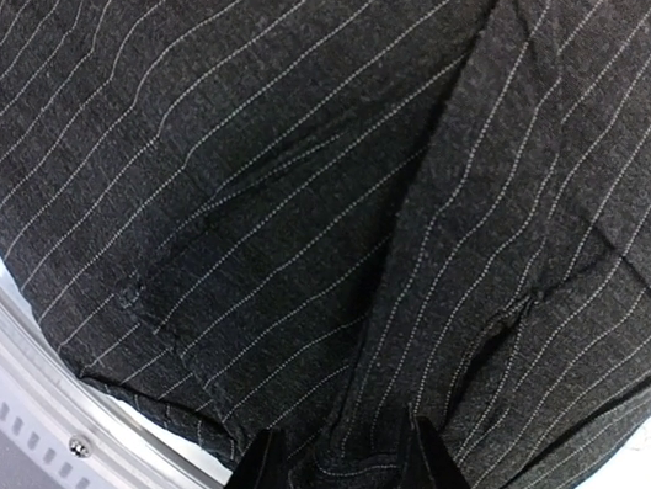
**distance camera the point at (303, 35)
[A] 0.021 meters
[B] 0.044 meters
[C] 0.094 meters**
C

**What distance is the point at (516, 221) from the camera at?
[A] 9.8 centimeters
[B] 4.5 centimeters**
A

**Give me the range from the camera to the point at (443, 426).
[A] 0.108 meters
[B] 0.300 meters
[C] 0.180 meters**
A

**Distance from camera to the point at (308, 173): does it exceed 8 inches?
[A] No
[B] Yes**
A

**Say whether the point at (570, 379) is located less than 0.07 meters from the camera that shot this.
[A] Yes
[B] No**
B

